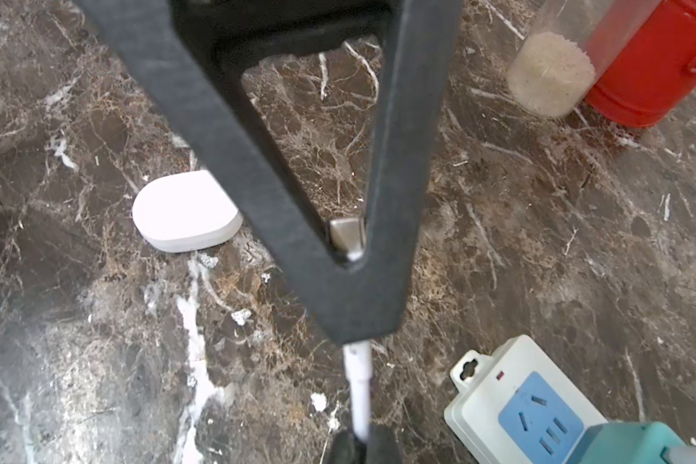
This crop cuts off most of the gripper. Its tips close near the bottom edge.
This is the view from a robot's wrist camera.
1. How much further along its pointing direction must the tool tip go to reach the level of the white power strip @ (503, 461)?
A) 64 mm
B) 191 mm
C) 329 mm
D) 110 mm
A
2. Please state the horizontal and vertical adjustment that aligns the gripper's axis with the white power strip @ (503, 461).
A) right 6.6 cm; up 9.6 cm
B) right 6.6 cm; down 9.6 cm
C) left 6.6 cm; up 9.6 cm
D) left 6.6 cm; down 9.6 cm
B
